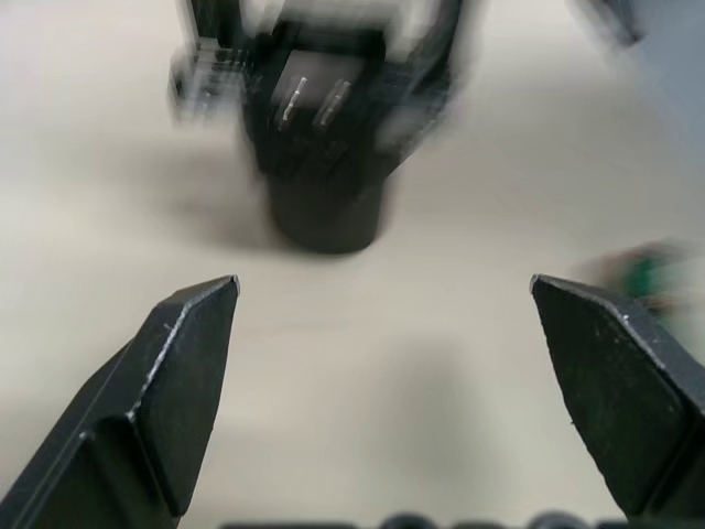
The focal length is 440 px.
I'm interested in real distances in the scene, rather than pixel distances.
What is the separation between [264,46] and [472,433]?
0.12 metres

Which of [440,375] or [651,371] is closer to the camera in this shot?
[651,371]

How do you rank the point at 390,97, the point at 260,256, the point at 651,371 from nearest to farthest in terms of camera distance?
1. the point at 651,371
2. the point at 390,97
3. the point at 260,256

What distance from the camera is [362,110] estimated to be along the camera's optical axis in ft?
0.37

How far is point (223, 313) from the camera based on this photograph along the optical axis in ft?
0.30

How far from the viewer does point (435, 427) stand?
0.11 metres

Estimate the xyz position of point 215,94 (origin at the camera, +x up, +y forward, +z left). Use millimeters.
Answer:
(54, 136, 43)

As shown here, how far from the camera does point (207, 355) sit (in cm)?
8.1

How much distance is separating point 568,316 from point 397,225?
0.10 meters

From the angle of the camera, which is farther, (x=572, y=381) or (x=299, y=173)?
(x=299, y=173)

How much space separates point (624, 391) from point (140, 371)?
7.5 cm

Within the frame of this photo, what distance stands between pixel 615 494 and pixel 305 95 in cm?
11.1

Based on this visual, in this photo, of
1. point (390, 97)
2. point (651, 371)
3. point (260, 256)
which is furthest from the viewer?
point (260, 256)

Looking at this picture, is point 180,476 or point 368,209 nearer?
point 180,476

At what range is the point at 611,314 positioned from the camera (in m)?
0.07

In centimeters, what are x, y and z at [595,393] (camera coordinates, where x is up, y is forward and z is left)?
(-2.3, 7.6, -4.3)

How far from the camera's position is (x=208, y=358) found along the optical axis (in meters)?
0.08

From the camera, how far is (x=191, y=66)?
0.447ft

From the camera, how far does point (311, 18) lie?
130 mm

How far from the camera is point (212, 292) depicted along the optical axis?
0.279ft

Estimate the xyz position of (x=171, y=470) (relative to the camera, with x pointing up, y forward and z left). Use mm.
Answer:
(-31, 65, 27)

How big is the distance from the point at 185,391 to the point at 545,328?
0.243 feet

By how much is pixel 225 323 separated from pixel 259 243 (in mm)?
73
